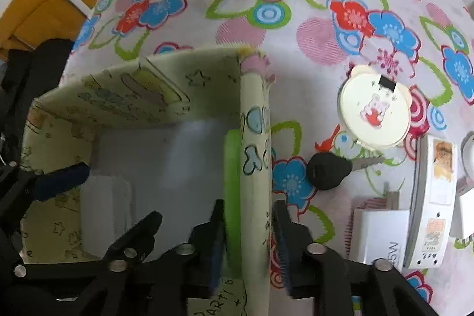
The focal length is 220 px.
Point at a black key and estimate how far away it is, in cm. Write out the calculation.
Pixel: (329, 171)
Opposite edges: (312, 155), (341, 182)
Size in pixels = √((341 - 312)² + (182 - 155)²) = 40 px
Actual size ≈ 3.3 cm
Depth = focal length · actual size / size in pixels = 220 · 3.3 / 40 = 18.1 cm
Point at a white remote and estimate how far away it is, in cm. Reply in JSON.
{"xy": [430, 199], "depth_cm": 13.9}
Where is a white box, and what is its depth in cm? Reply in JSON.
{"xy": [376, 239], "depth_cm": 13.8}
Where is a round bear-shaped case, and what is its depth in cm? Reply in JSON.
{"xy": [375, 110], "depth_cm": 17.1}
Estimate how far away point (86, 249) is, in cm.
15.3
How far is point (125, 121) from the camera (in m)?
0.168
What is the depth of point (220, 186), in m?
0.177
